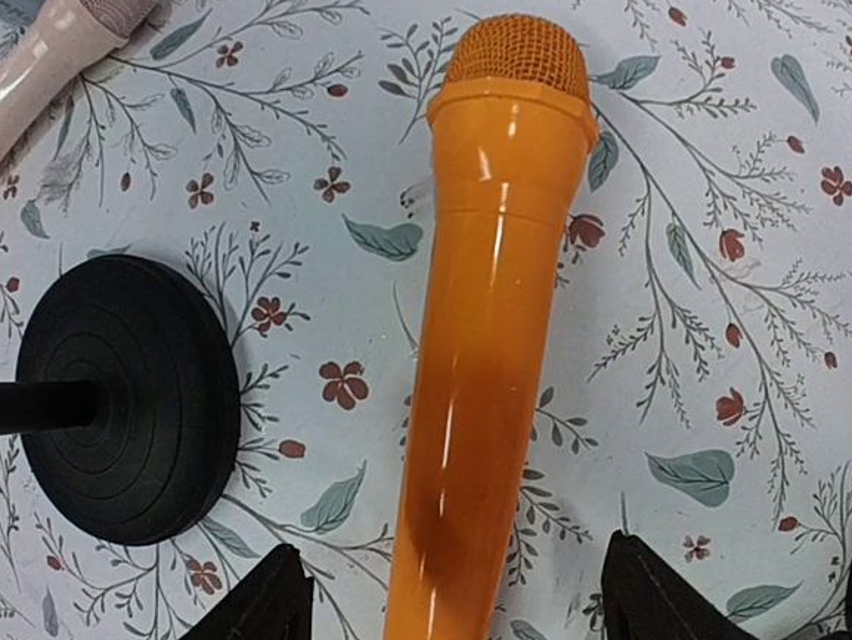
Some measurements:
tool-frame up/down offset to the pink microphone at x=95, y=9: Up 0.139 meters
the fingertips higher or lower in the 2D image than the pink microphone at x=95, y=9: Lower
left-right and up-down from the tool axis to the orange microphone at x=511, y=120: Right 0.014 meters / up 0.079 meters
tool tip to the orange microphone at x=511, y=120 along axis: 0.065 meters
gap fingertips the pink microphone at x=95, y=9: 0.244 meters
